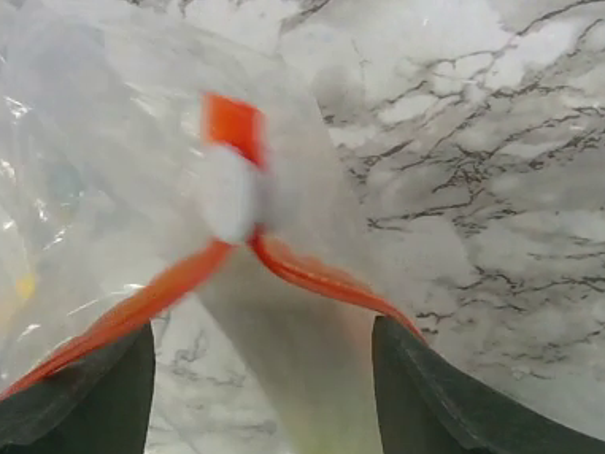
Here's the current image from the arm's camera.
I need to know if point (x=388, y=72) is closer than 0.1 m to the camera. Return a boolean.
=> false
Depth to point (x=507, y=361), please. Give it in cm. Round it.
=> 24 cm
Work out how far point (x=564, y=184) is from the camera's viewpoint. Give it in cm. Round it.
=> 22 cm
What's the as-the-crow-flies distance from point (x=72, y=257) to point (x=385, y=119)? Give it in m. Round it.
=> 0.22 m
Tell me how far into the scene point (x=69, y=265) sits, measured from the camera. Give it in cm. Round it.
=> 37 cm
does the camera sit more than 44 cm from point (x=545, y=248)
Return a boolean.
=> false
